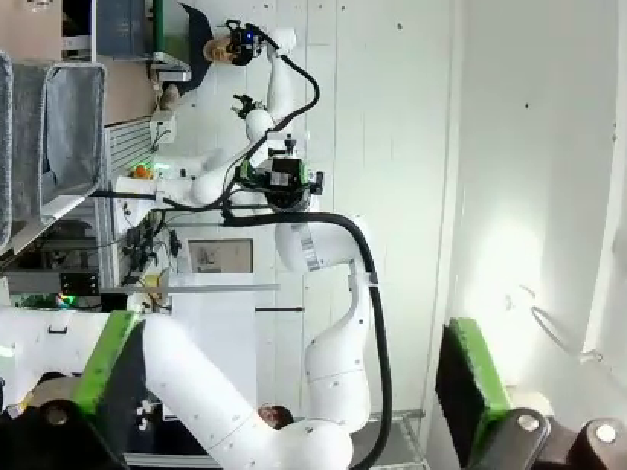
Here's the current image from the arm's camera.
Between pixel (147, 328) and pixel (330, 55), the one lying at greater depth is pixel (330, 55).
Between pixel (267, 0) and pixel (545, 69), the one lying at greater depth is pixel (267, 0).
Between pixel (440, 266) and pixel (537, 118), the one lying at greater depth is pixel (440, 266).
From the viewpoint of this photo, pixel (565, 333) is 2.3 metres away.
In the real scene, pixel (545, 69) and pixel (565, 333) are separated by 1.2 metres, point to point.
